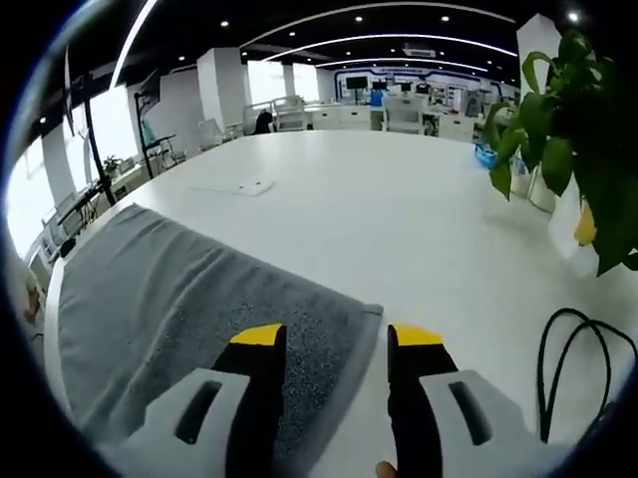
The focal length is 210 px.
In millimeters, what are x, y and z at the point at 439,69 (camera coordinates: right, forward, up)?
(3282, 4236, 4889)

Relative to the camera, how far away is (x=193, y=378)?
0.05 m

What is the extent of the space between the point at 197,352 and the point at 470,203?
36.3 centimetres

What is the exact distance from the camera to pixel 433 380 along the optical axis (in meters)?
0.05

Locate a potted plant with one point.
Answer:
[568, 119]

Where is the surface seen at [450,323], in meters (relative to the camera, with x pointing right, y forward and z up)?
(0.089, 0.126, -0.068)

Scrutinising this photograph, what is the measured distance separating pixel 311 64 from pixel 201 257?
25.067 feet

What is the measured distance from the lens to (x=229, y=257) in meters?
0.20

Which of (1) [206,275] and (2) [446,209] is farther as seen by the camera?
(2) [446,209]

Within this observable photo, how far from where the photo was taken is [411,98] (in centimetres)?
195.7

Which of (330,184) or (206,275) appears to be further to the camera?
(330,184)

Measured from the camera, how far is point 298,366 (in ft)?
0.37

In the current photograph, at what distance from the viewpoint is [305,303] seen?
0.511 feet

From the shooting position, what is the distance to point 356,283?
0.17 m

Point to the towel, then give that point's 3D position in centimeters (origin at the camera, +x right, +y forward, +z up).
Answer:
(189, 299), at (-12.8, 15.5, -6.2)

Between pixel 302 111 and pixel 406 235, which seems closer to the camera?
pixel 406 235

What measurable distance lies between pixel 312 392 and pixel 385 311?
7.9cm

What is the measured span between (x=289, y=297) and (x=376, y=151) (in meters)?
0.43

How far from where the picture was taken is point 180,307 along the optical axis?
0.15m

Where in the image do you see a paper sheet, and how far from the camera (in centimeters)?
[234, 186], 37.9 centimeters
